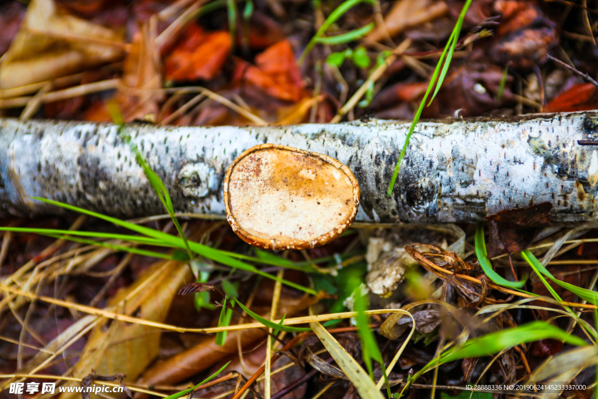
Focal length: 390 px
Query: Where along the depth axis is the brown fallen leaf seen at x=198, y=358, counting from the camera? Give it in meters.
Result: approximately 0.19 meters
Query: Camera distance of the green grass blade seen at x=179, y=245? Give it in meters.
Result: approximately 0.18 meters
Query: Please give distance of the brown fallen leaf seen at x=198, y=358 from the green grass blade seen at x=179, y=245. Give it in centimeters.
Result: approximately 5 centimeters
